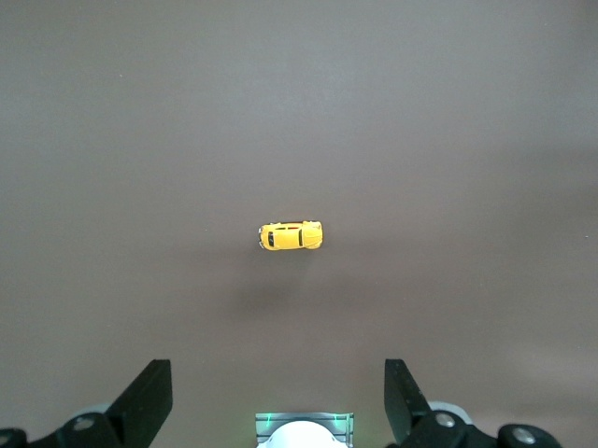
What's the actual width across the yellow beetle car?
About 4.4 cm

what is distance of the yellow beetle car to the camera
About 60.5 cm

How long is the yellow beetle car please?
About 10.6 cm

